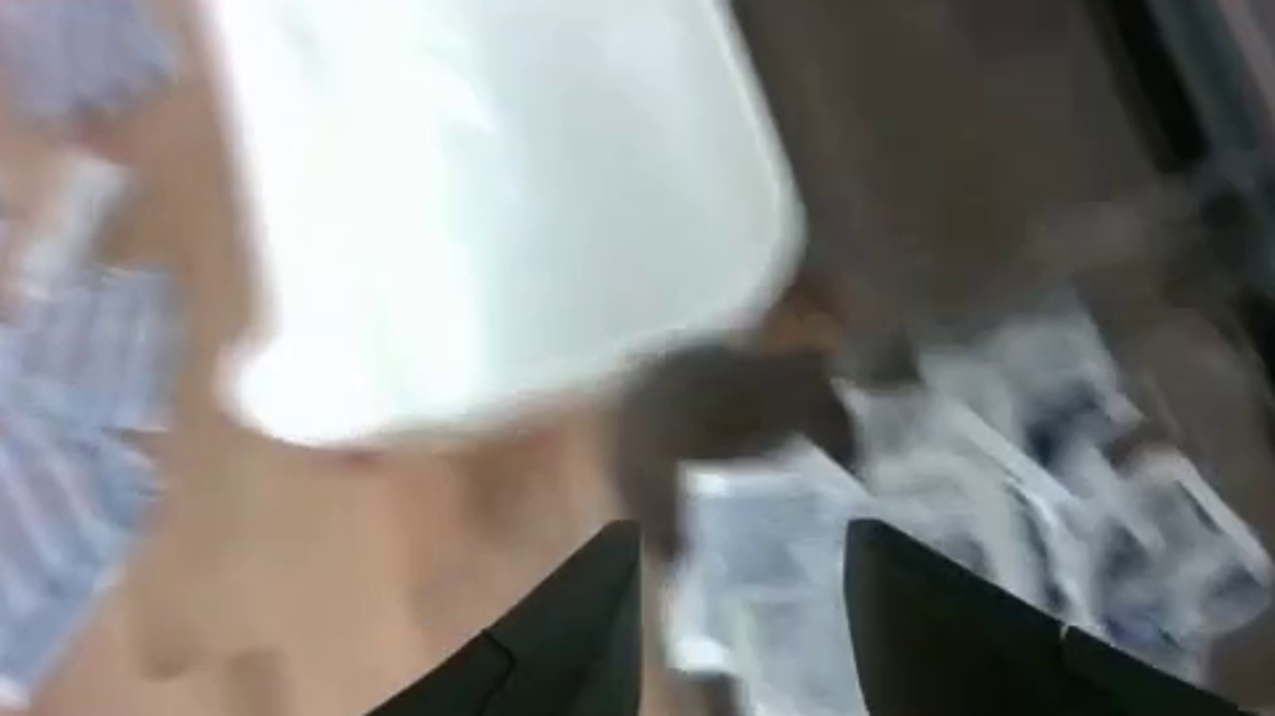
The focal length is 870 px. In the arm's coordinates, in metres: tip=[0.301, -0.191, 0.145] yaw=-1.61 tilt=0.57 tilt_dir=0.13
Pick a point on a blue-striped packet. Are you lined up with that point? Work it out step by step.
Blue-striped packet: at (41, 489)
Where the gripper would land: (769, 583)
Error right in the image ≈ -0.239 m
Error up in the image ≈ 0.030 m
Image right, in the arm's axes = (cos(yaw), sin(yaw)) = (cos(-1.61), sin(-1.61)) = (-0.039, -0.999)
Image up, in the arm's axes = (-sin(yaw), cos(yaw)) = (0.999, -0.039)
Move = error right × image right + error up × image up = -0.239 × (-0.039, -0.999) + 0.030 × (0.999, -0.039) = (0.039, 0.238) m
Goal = tip + move = (0.301, -0.191) + (0.039, 0.238) = (0.340, 0.047) m
Length of the move = √(0.039² + 0.238²) = 0.241 m
Lined up (within 0.02 m)? 0.241 ≥ 0.02, so no
